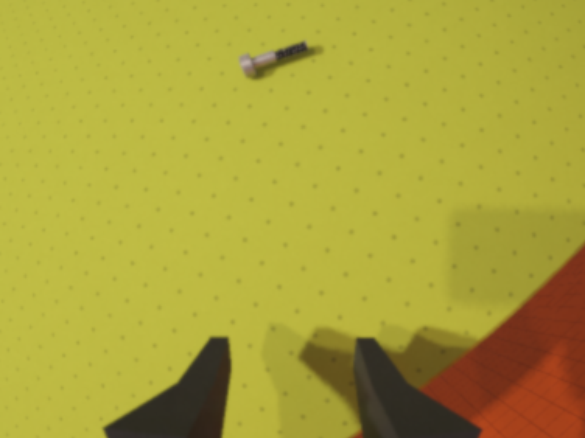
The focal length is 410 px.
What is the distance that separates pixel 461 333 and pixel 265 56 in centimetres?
14.6

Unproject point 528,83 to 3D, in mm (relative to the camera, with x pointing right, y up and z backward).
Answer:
(110, 65, -164)

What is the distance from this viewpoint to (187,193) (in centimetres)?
17.9

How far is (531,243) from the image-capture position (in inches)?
5.98

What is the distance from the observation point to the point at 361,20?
18.3cm

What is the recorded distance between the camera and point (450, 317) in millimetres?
152

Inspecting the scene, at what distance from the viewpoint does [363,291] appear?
16.0 centimetres

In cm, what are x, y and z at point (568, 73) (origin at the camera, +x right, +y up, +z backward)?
(13.5, 7.4, -16.2)

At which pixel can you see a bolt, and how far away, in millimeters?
(268,58), 177 millimeters

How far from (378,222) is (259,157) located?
2.30 inches

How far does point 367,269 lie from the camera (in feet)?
0.53

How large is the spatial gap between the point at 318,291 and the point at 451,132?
0.291 feet

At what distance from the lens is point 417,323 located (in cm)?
15.4

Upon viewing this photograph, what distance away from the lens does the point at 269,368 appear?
6.28 inches
